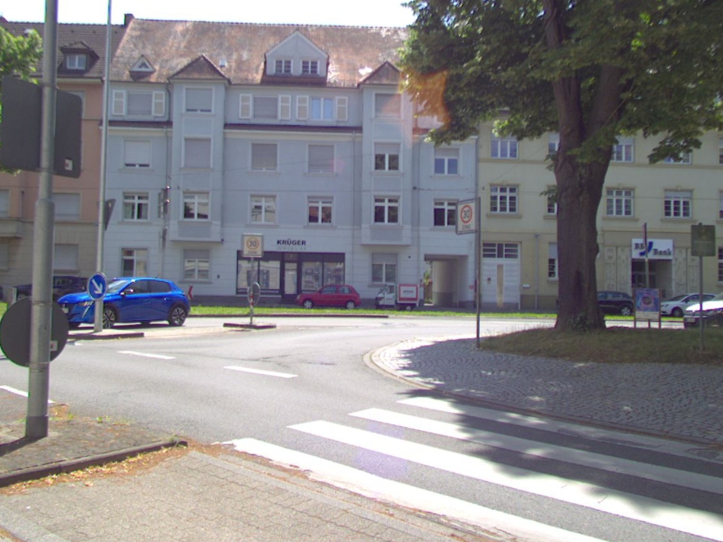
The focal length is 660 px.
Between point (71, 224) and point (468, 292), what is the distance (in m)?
24.8

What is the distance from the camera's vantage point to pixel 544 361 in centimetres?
1091

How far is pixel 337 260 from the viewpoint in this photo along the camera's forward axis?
40877mm

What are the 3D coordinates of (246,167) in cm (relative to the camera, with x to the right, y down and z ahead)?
(-715, -623, 4013)

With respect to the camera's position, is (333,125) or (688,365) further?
(333,125)

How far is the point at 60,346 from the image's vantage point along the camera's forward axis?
12.8 metres

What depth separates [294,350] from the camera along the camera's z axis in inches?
528

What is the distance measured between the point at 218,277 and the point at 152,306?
69.2 feet

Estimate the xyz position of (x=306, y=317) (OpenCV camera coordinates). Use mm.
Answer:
(-2072, 1721, 24718)

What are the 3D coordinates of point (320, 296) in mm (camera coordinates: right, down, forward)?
(-2296, 1360, 36009)

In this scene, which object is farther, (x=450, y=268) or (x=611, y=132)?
(x=450, y=268)

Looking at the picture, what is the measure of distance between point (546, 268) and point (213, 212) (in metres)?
20.8

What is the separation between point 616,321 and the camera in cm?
1505

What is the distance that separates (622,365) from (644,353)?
1.00 meters

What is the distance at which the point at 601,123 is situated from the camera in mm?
13930

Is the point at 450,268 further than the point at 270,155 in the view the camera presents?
Yes

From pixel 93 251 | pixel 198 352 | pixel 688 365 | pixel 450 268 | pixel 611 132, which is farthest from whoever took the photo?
pixel 450 268

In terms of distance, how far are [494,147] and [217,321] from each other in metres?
25.5

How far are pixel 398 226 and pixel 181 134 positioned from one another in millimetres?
14235

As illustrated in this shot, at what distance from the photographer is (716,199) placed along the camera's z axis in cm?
4263

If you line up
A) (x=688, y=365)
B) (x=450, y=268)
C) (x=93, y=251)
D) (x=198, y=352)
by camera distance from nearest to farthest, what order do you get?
(x=688, y=365) → (x=198, y=352) → (x=93, y=251) → (x=450, y=268)

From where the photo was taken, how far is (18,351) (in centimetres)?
1198

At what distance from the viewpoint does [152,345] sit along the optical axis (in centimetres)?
1348
